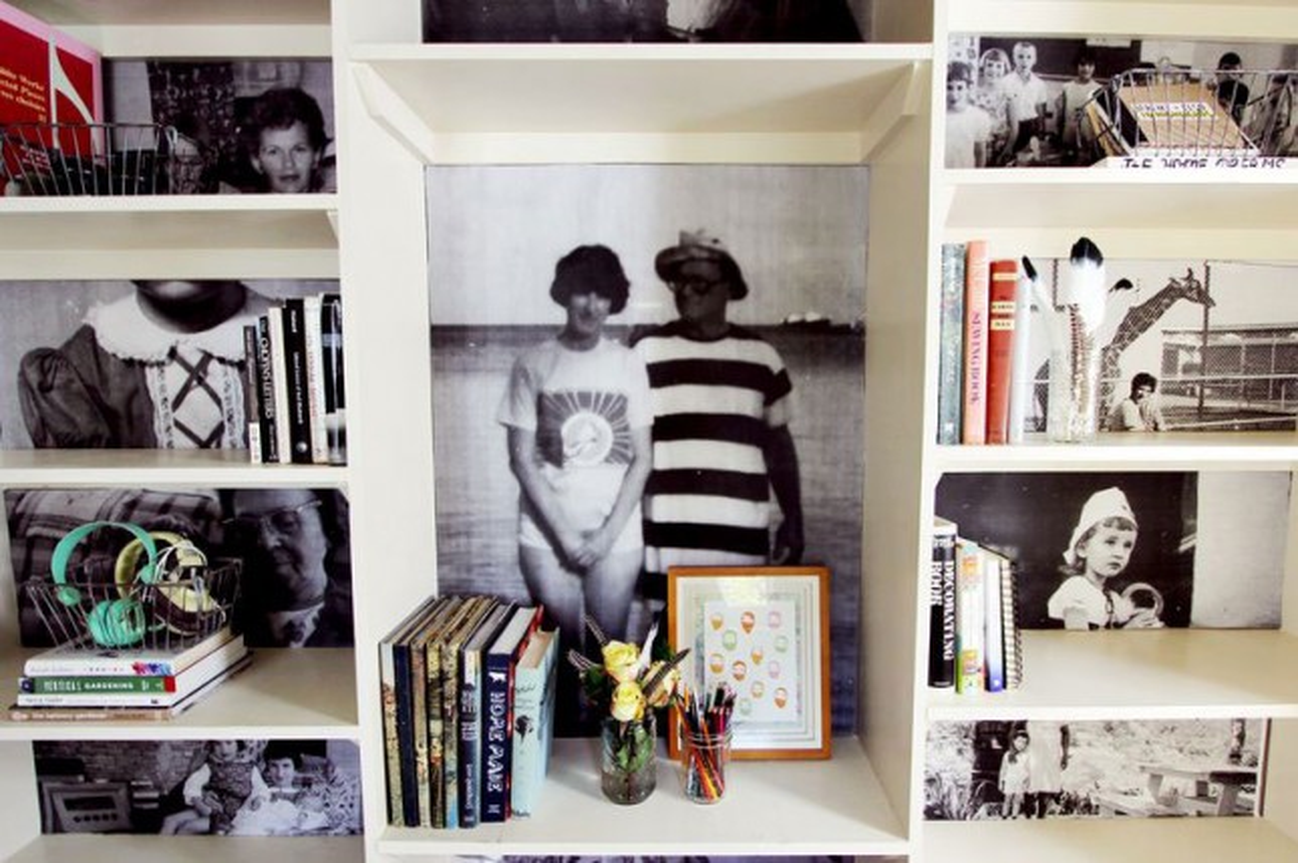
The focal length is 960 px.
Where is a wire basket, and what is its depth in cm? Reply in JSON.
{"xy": [137, 606], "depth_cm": 120.1}
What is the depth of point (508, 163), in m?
1.33
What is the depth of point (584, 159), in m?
1.33
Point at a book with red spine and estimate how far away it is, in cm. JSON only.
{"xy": [975, 340], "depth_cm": 112.3}
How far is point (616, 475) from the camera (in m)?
1.37
